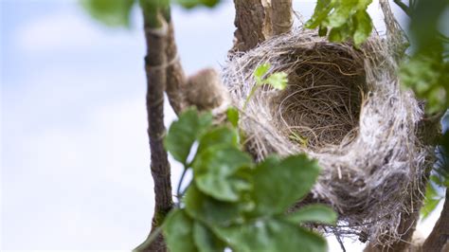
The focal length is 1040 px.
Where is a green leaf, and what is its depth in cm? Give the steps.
Location: (282, 182)
Endpoints: (255, 202), (314, 160)
Span in the image = sqrt((314 - 255)**2 + (202 - 160)**2) = 72 px
Actual span ~ 3.3 cm
Distance from the camera = focal length * actual span / span in the image = 1040 * 3.3 / 72 = 47.7 cm
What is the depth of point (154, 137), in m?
0.523
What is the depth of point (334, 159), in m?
0.563
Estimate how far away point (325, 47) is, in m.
0.651
